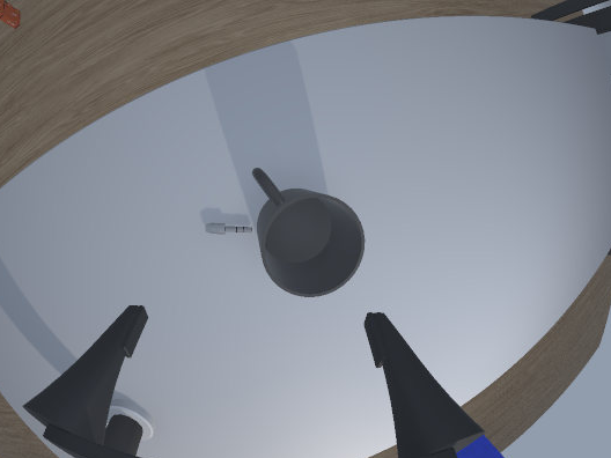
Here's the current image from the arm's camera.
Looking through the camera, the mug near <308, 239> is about 32 cm away.
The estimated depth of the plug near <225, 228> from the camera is 30 cm.
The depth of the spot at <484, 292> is 41 cm.
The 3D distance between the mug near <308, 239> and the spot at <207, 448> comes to 41 cm.
